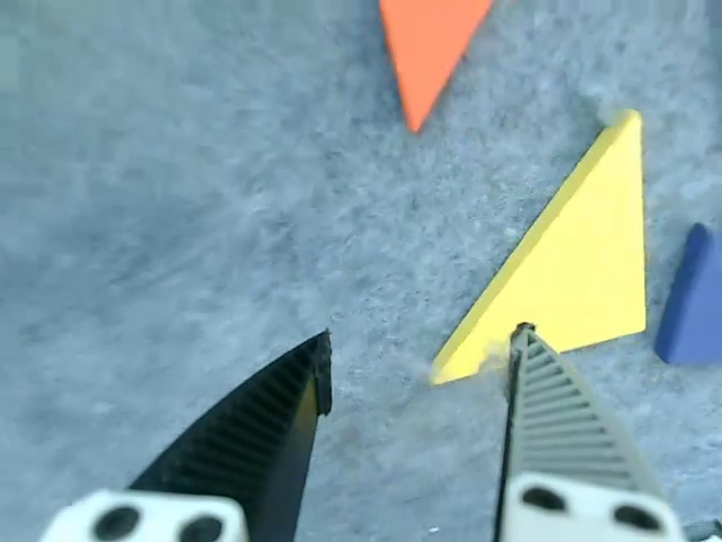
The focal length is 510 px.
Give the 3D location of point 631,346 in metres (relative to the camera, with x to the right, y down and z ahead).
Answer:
(0.091, 0.025, 0.172)

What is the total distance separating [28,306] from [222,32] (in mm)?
101

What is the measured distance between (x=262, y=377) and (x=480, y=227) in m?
0.078

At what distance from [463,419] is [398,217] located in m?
0.082

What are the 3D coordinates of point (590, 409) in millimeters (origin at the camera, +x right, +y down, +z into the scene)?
(44, 26, 97)

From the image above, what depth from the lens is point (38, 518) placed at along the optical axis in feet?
0.657

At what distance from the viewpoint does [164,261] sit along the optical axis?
0.149 meters

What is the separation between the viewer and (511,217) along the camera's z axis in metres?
0.148

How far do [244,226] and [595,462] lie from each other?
10.4 centimetres

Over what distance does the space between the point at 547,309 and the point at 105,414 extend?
0.151 metres

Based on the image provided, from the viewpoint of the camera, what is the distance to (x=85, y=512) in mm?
72

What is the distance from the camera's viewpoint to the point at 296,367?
115 mm

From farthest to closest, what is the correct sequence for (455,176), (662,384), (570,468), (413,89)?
(662,384)
(455,176)
(413,89)
(570,468)

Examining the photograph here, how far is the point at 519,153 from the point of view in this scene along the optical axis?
0.457ft

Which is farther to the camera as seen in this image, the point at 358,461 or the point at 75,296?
the point at 358,461

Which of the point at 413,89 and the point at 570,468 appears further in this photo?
the point at 413,89

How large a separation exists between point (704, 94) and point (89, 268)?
17.6cm

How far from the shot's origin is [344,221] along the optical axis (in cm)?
14.6

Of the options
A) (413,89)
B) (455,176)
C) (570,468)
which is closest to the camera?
(570,468)

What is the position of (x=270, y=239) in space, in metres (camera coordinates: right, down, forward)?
(-0.026, -0.009, 0.148)

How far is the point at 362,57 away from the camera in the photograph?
12.5 centimetres

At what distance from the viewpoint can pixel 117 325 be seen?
15.9 centimetres
